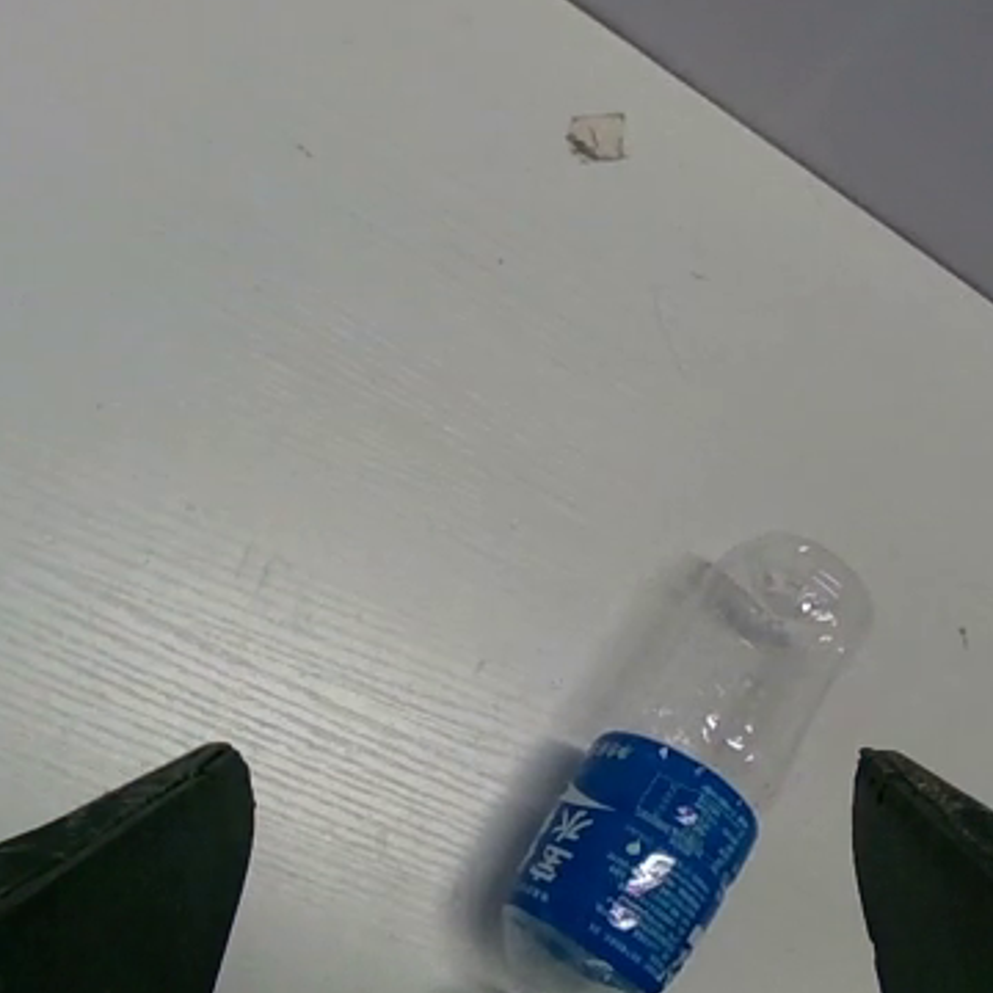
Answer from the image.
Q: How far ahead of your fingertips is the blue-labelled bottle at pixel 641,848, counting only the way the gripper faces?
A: 3.3 in
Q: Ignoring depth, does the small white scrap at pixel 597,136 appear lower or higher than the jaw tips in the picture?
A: higher
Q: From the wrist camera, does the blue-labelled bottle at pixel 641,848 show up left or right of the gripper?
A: right
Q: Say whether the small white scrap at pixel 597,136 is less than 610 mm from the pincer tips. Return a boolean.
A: true
